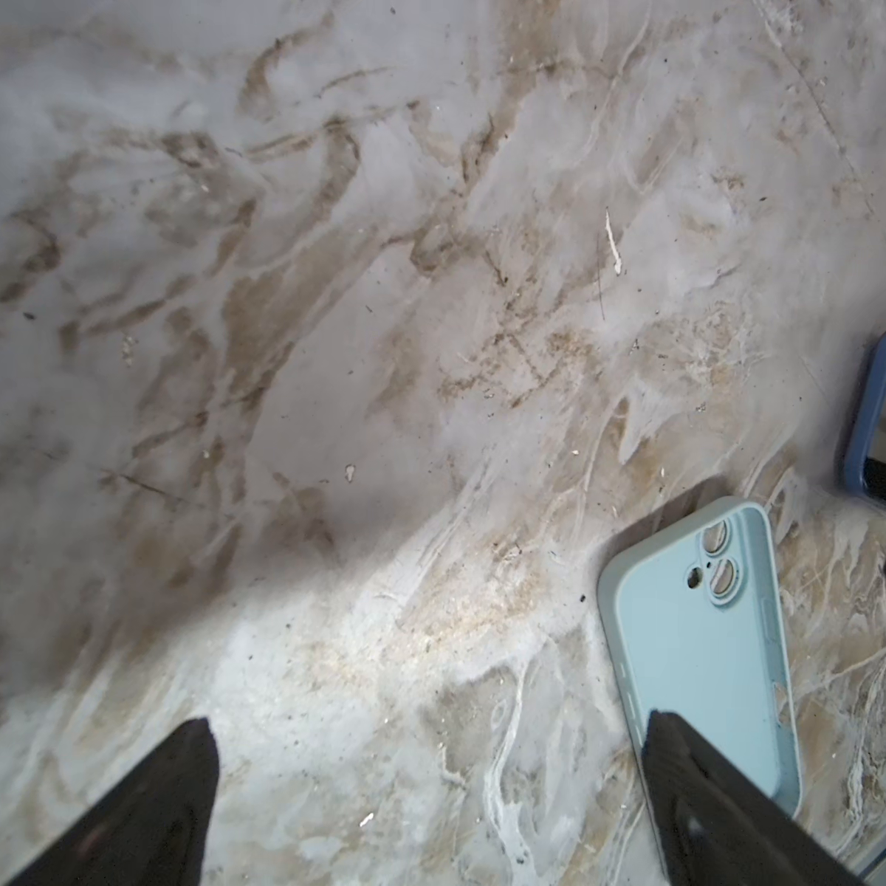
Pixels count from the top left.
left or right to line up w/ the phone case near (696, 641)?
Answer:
right
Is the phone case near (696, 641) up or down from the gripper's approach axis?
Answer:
down
